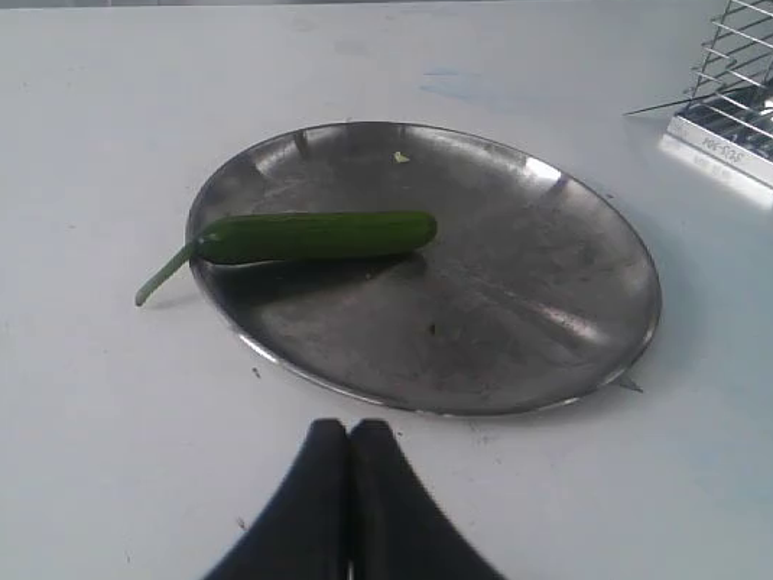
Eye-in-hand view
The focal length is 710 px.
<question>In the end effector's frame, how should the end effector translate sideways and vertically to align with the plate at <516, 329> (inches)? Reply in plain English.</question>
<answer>The in-plane displacement from the gripper axis to the plate at <516, 329> amounts to 3.3 inches right and 2.7 inches down.</answer>
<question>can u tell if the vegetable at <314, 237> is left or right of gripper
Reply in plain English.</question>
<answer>To center on the vegetable at <314, 237>, the arm must translate left.</answer>
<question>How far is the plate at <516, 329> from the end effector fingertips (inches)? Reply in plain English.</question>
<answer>The plate at <516, 329> lies roughly 9.3 inches from the fingertips.</answer>
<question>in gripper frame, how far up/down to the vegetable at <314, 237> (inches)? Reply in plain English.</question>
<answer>The TCP, moving up or down in the end effector's frame to center on the vegetable at <314, 237>, needs to go 1.2 inches down.</answer>
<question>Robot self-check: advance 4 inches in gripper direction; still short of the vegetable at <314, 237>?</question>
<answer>Yes.</answer>
